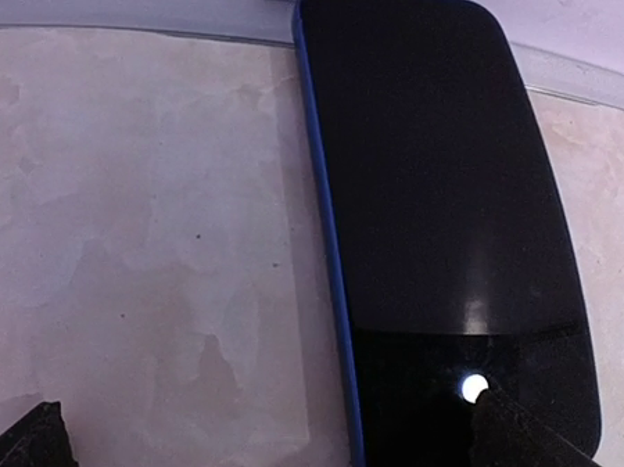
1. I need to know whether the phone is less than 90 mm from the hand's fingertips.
Yes
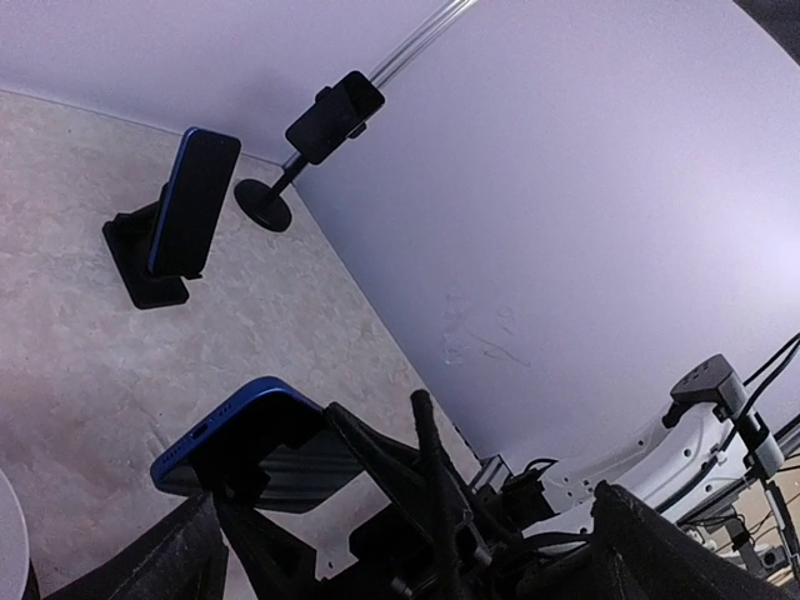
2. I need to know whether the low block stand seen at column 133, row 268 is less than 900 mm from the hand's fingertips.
Yes
